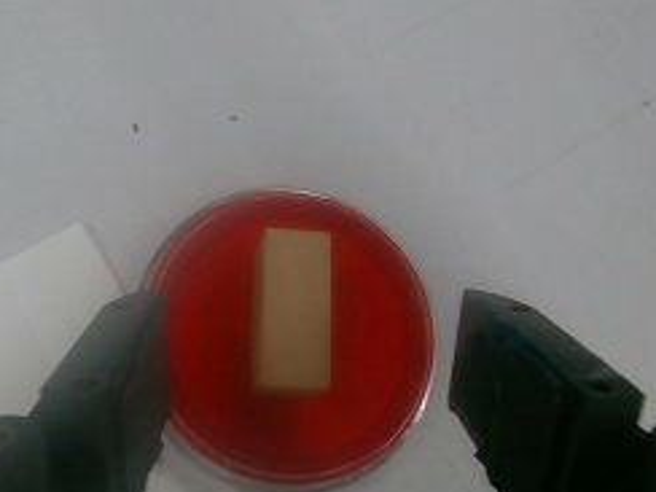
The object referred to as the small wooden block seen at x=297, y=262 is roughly 0.036 m long.
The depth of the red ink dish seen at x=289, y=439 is 0.144 m.
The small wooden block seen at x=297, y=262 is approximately 0.017 m in width.
